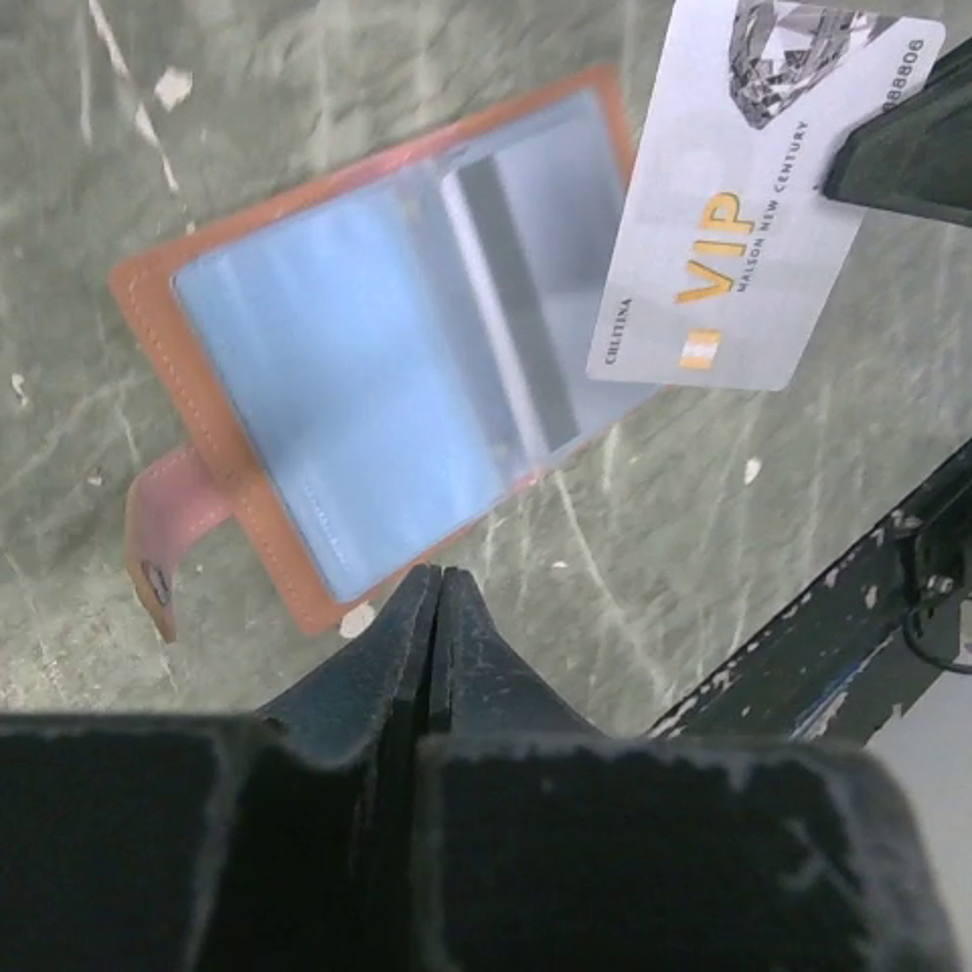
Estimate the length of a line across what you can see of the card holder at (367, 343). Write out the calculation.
True span ~ 10.1 cm
Edges: (314, 183), (456, 532)
Apparent span = sqrt((456 - 314)**2 + (532 - 183)**2) = 377 px
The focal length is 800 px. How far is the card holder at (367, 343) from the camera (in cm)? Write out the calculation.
Distance from the camera = focal length * true span / apparent span = 800 * 10.1 / 377 = 21.4 cm
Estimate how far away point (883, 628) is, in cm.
40.5
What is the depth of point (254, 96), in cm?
18.4
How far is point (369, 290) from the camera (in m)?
0.203
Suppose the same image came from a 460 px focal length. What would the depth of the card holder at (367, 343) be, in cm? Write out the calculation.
Distance from the camera = focal length * true span / apparent span = 460 * 10.1 / 377 = 12.3 cm
